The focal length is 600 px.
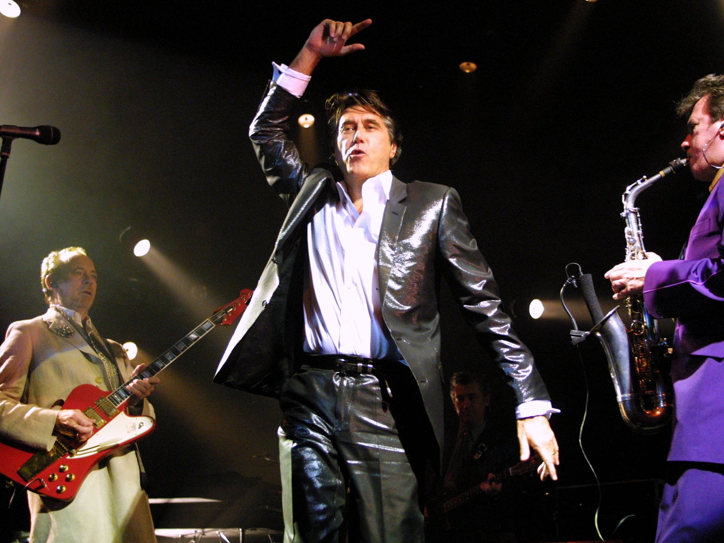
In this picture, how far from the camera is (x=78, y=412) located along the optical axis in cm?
367

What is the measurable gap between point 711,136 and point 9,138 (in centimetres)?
356

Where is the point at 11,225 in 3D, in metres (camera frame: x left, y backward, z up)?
(3.85, -6.64, 0.51)

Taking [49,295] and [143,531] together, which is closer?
[143,531]

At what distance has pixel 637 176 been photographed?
6315 millimetres

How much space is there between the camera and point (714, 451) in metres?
1.71

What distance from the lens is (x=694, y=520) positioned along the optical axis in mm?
1661

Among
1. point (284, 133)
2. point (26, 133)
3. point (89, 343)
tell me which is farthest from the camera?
point (89, 343)

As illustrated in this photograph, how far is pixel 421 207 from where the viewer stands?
7.58 feet

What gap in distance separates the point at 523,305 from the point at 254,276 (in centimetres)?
336

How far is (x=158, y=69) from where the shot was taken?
5866 mm

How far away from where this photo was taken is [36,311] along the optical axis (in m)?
6.87

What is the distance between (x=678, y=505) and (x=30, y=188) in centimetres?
679

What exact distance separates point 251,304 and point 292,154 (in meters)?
0.77

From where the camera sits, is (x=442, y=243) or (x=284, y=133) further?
(x=284, y=133)

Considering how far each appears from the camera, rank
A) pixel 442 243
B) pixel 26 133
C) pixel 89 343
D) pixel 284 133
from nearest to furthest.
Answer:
pixel 442 243 → pixel 284 133 → pixel 26 133 → pixel 89 343

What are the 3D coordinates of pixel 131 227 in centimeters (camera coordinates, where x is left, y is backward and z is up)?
(262, -687, 50)

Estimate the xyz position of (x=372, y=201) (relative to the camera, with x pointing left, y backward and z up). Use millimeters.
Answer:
(-42, -2381, 278)

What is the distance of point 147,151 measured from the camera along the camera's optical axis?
6.55 meters

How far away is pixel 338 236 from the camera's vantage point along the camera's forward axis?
2308mm

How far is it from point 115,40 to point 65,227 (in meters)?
2.33

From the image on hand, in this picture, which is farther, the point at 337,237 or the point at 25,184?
the point at 25,184

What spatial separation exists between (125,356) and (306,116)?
336 cm
